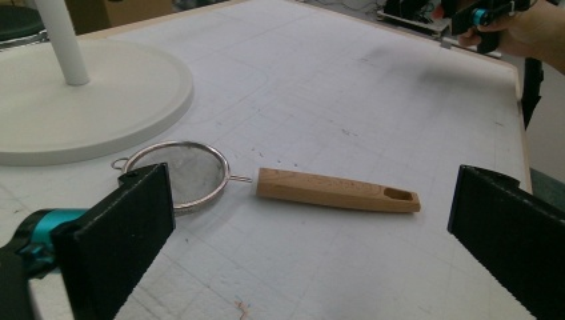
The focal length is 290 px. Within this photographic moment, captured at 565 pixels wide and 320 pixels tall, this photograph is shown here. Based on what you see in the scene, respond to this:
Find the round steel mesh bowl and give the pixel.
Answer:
[189, 175]

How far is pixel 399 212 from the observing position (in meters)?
0.212

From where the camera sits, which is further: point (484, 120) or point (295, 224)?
point (484, 120)

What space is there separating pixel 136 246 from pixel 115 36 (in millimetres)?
414

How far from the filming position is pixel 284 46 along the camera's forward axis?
436 millimetres

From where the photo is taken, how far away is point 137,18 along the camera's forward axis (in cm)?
170.3

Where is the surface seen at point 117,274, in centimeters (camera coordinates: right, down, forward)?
(-3.8, 2.6, 6.6)

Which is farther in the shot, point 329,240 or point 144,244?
point 329,240

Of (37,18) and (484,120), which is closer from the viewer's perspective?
(484,120)

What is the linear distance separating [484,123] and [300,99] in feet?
0.721

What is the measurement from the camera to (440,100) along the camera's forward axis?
1.208 feet

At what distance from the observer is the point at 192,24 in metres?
0.457

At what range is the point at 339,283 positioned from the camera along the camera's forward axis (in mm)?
168

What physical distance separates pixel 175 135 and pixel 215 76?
11.8cm

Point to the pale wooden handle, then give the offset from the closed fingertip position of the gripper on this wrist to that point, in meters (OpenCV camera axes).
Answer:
[339, 191], offset (0.030, 0.014, 0.088)

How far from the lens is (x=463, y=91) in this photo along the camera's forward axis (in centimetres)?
39.9

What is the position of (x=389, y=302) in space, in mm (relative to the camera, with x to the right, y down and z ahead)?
(61, 80, 163)

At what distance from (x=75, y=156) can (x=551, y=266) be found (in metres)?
0.257

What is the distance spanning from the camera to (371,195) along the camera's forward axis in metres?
0.205
